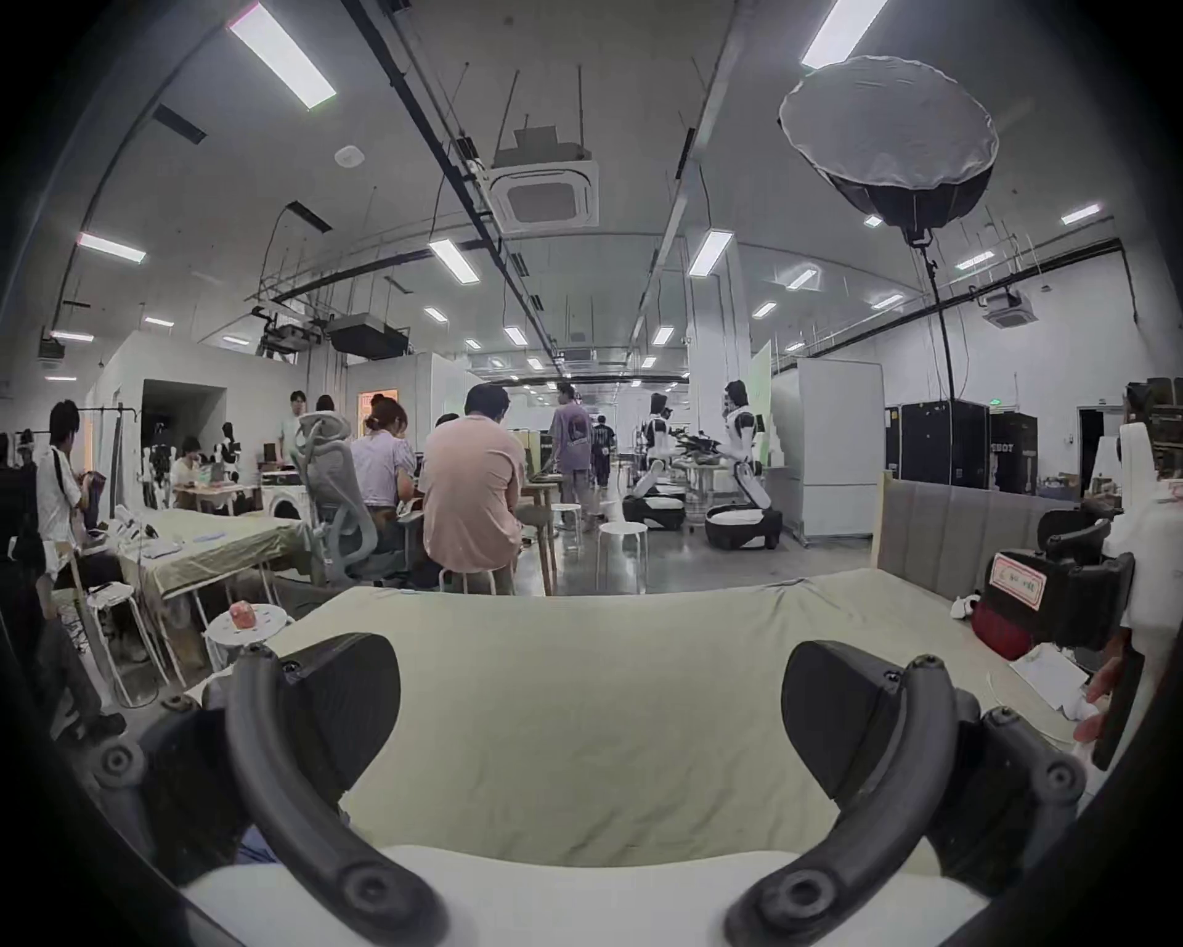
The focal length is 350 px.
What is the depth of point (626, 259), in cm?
625.4
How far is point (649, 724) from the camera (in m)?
0.50
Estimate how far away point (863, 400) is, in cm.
272.7
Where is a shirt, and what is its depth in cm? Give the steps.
Position in the image: (474, 465)
Edge pixels: (466, 571), (475, 414)
Apparent size = sqrt((475 - 466)**2 + (571 - 414)**2) = 157 px
Physical size ~ 66.2 cm
Depth = focal length * physical size / apparent size = 350 * 66.2 / 157 = 147.6 cm
